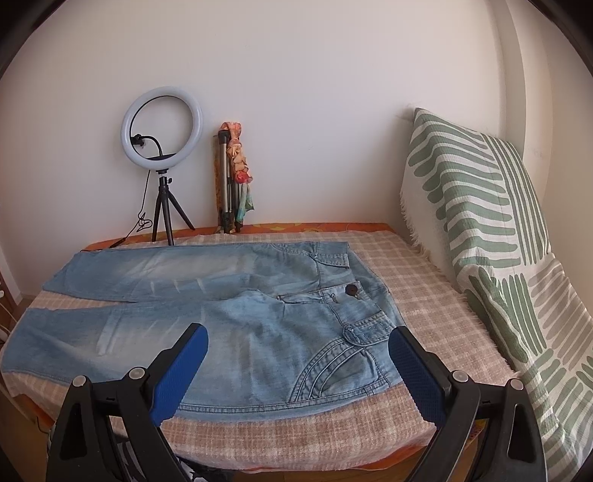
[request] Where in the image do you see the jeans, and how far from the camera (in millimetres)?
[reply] x=256, y=329, 348 millimeters
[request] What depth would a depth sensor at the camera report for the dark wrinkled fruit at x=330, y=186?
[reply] no dark wrinkled fruit visible
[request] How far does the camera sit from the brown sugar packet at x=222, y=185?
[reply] no brown sugar packet in view
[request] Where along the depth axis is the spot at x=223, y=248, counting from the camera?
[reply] 590 millimeters
